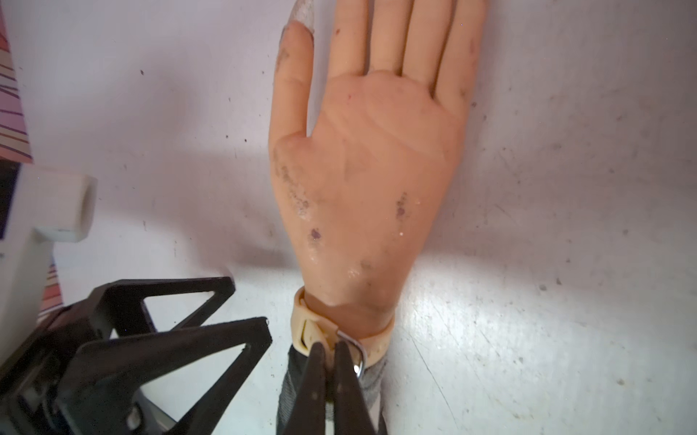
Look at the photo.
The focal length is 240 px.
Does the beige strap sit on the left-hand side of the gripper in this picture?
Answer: yes
